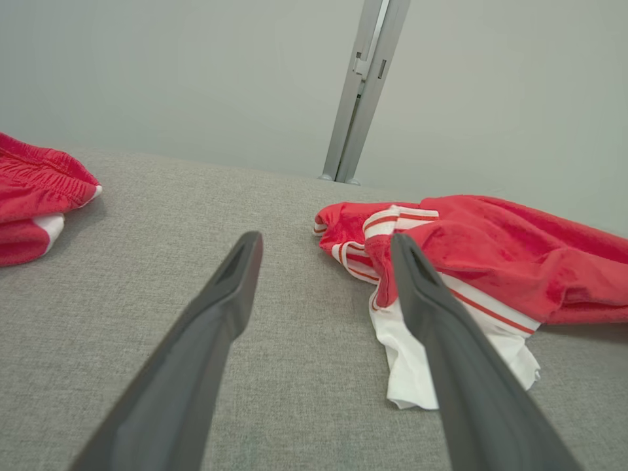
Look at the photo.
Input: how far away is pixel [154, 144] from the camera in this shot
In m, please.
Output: It's roughly 0.670m from the lens.
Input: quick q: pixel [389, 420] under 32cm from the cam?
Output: Yes
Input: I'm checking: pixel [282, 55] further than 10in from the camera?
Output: Yes
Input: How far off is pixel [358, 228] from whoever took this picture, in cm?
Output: It's about 26.8cm away.
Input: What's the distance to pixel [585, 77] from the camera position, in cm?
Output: Roughly 64.4cm.
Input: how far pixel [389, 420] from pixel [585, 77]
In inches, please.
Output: Roughly 33.2in.
